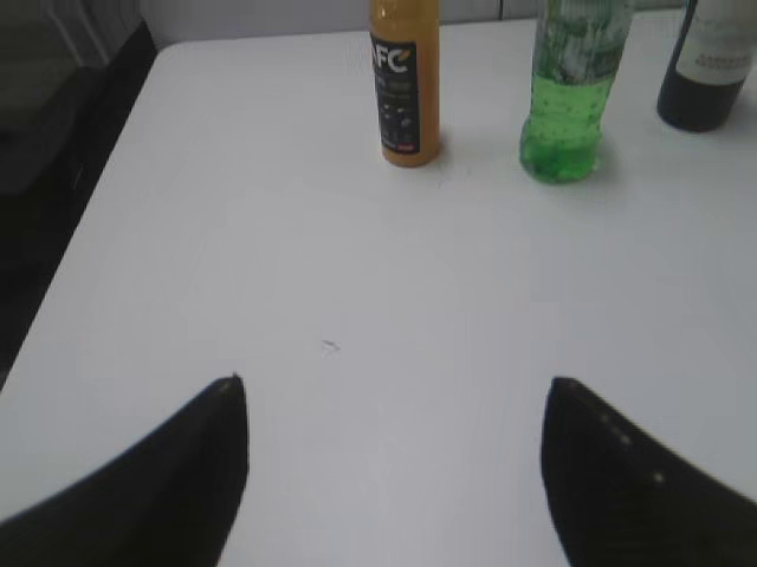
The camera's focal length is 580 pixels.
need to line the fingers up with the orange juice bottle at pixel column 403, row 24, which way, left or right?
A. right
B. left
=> A. right
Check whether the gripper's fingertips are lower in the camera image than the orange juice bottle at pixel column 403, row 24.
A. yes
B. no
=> A. yes
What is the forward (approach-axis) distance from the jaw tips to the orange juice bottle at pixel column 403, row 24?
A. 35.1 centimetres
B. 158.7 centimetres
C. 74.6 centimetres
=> A. 35.1 centimetres
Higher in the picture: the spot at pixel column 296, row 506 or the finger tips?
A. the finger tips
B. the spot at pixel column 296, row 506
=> A. the finger tips
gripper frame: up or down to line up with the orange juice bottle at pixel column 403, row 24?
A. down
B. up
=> B. up
